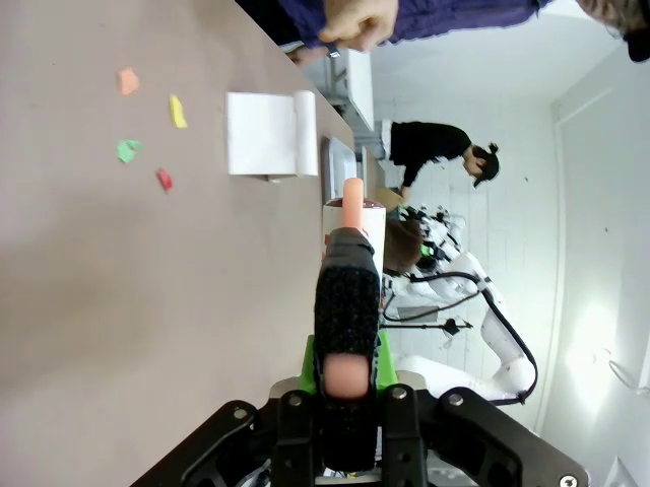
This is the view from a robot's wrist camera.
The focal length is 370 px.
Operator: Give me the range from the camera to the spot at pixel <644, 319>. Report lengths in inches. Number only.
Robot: 81.9
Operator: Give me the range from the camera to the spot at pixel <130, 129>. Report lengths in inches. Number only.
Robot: 10.2
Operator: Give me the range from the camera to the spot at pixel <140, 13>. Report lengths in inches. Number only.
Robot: 9.5
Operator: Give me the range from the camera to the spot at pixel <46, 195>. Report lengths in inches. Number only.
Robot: 7.3
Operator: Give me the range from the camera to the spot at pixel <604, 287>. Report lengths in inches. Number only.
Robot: 108.4
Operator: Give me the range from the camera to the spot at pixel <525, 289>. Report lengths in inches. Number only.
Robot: 154.8
